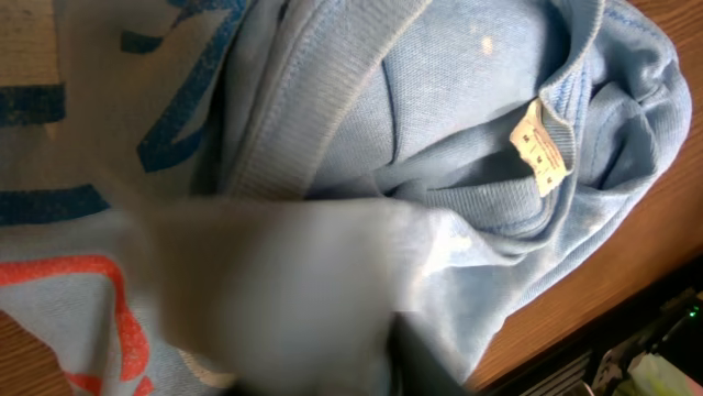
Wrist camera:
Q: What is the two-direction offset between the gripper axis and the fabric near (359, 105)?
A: 0.3 cm right, then 5.4 cm up.
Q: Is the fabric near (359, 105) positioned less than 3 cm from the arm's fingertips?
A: Nope.
